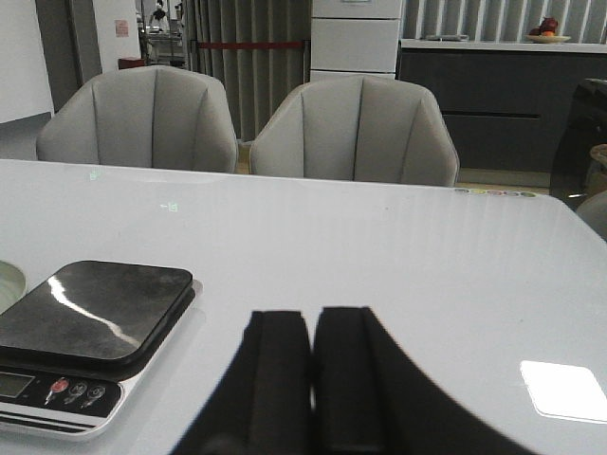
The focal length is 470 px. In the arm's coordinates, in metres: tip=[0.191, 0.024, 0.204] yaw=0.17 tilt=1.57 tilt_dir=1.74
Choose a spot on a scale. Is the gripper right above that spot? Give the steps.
Scale: pixel (90, 309)
Where the gripper would land: (312, 344)
Gap right in the picture ≈ -0.190 m
Gap up in the picture ≈ 0.255 m
Picture right, in the arm's axes = (cos(yaw), sin(yaw)) = (cos(0.17), sin(0.17)) = (0.986, 0.169)
Picture up, in the arm's axes = (-sin(yaw), cos(yaw)) = (-0.169, 0.986)
Move = gap right × picture right + gap up × picture up = -0.190 × (0.986, 0.169) + 0.255 × (-0.169, 0.986) = (-0.230, 0.219) m
New position = tip + move = (0.191, 0.024) + (-0.230, 0.219) = (-0.039, 0.243) m
Distance to move = √((-0.230)² + 0.219²) = 0.318 m
Lined up (within 0.02 m)? 0.318 ≥ 0.02, so no
